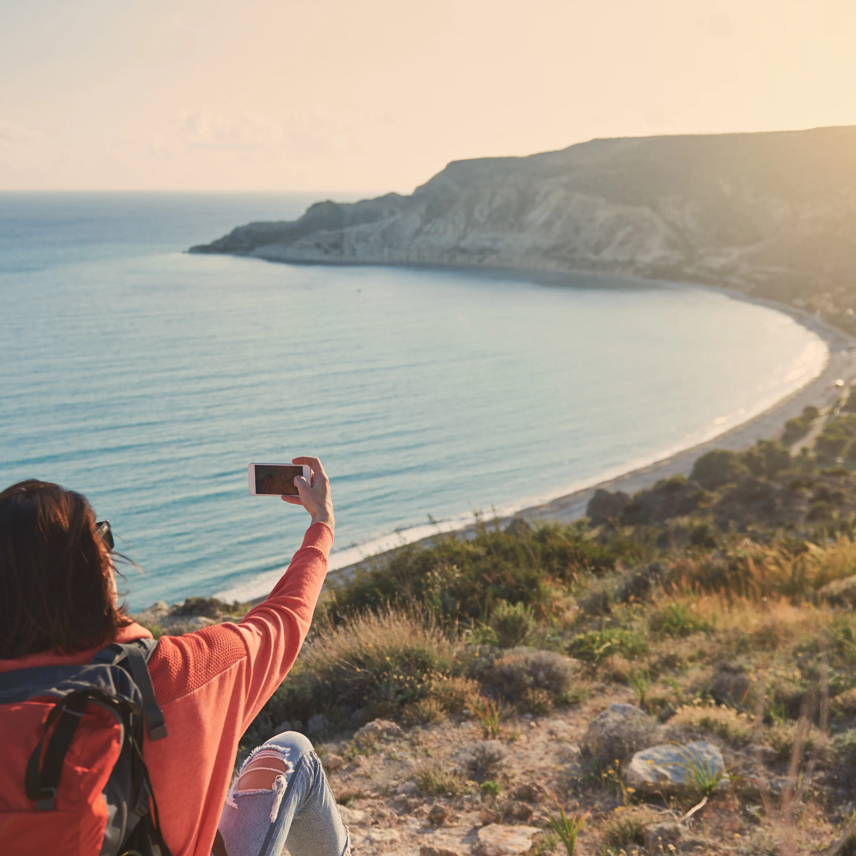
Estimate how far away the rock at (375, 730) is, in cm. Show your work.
Edges: (352, 739), (404, 732)
True size: about 29.8 cm
Apparent size = sqrt((404 - 352)^2 + (739 - 732)^2) = 52 px
Focal length: about 830 px
Depth = focal length * true size / apparent size = 830 * 29.8 / 52 = 475.7 cm
